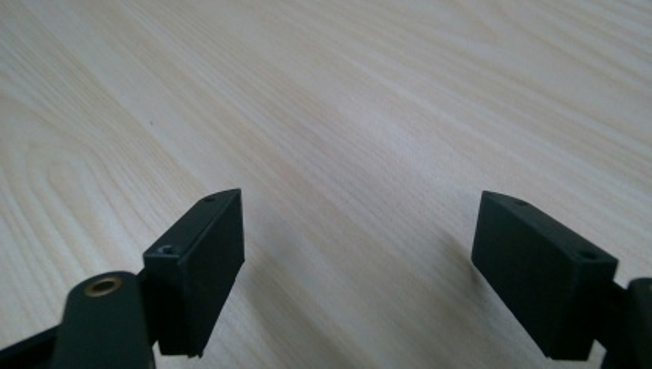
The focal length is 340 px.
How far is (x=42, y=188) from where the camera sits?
0.127 m

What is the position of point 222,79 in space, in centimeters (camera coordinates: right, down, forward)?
(-4.4, -4.5, 14.3)

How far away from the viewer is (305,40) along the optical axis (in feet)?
0.491

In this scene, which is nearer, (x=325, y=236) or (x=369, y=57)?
(x=325, y=236)

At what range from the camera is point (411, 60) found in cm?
14.2

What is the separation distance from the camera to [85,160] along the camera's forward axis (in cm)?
13.0

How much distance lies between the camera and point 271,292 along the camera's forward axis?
107 millimetres

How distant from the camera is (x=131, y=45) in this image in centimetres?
15.4

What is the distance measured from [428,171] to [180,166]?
0.092 metres

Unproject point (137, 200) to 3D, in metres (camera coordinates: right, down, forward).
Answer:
(-0.069, 0.006, 0.122)

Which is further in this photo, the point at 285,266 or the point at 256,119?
the point at 256,119

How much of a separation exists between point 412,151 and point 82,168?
127mm

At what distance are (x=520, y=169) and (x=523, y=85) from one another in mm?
39

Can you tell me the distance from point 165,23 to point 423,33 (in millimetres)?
121

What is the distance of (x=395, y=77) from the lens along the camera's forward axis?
13.9cm

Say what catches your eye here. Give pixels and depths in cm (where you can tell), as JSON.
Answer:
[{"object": "brass-coloured rivet", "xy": [103, 286]}, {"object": "pale wood-grain laminate tabletop", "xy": [346, 99], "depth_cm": 13.6}]

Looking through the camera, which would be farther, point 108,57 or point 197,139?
point 108,57

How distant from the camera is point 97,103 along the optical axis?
0.465 ft
